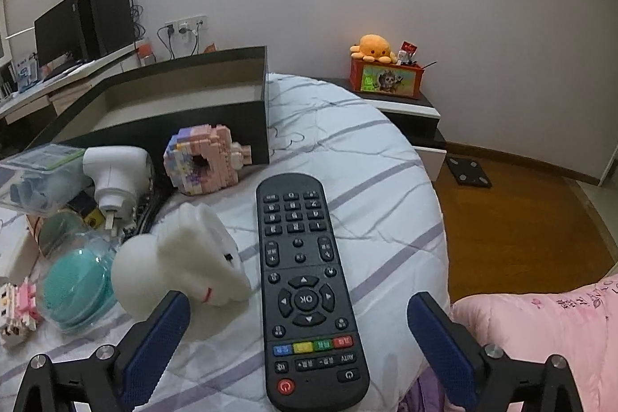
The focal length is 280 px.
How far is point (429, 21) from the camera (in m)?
1.006
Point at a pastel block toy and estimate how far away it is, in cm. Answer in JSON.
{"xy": [204, 159], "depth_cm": 18.6}
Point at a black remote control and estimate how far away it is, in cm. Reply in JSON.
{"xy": [315, 365], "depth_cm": 10.5}
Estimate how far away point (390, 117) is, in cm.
107.3
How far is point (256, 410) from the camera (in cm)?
9.8
